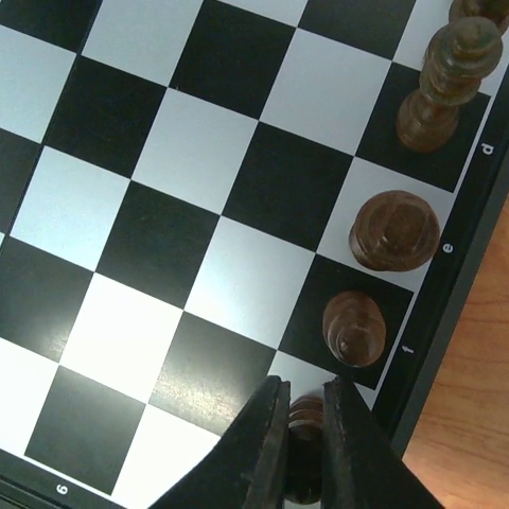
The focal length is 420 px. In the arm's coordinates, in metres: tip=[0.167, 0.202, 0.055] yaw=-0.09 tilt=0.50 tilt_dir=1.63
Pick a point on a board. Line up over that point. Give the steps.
Board: at (176, 158)
Spot straight below the gripper: (319, 370)
Offset right in the image ≈ -0.045 m
Offset up in the image ≈ 0.064 m
Image right, in the arm's axes = (cos(yaw), sin(yaw)) = (cos(-0.09), sin(-0.09)) = (0.996, -0.090)
Image up, in the arm's axes = (-sin(yaw), cos(yaw)) = (0.090, 0.996)
Move = offset right × image right + offset up × image up = -0.045 × (0.996, -0.090) + 0.064 × (0.090, 0.996) = (-0.039, 0.068) m
New position = tip + move = (0.167, 0.202) + (-0.039, 0.068) = (0.128, 0.270) m
Length of the move = √((-0.039)² + 0.068²) = 0.078 m
Lined up to begin with (within 0.02 m)? 0.078 ≥ 0.02, so no
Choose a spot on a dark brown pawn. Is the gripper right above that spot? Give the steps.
Dark brown pawn: at (353, 323)
Spot straight below the gripper: (319, 370)
Offset right in the image ≈ 0.009 m
Offset up in the image ≈ 0.019 m
Image right, in the arm's axes = (cos(yaw), sin(yaw)) = (cos(-0.09), sin(-0.09)) = (0.996, -0.090)
Image up, in the arm's axes = (-sin(yaw), cos(yaw)) = (0.090, 0.996)
Move = offset right × image right + offset up × image up = 0.009 × (0.996, -0.090) + 0.019 × (0.090, 0.996) = (0.011, 0.018) m
New position = tip + move = (0.167, 0.202) + (0.011, 0.018) = (0.178, 0.220) m
Length of the move = √(0.011² + 0.018²) = 0.021 m
Lined up (within 0.02 m)? 0.021 ≥ 0.02, so no
